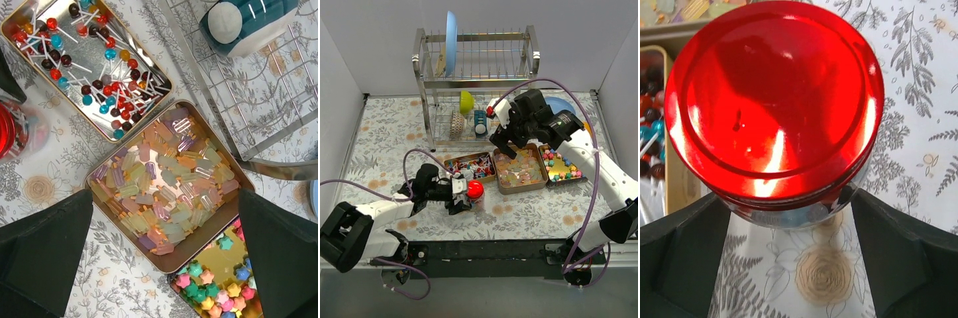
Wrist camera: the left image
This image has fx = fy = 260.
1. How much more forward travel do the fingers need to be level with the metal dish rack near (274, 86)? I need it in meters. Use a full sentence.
The fingertips would come level with the metal dish rack near (274, 86) after a forward move of 0.285 meters.
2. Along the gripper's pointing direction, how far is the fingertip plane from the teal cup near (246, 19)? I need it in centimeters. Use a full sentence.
The teal cup near (246, 19) lies ahead of the gripper tips, along the gripper axis, by 20.5 centimeters.
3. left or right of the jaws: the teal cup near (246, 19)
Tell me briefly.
The teal cup near (246, 19) lies to the gripper's right.
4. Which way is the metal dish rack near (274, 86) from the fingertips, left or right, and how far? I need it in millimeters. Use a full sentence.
The lateral shift required before the jaws line up with the metal dish rack near (274, 86) is 173 millimeters right.
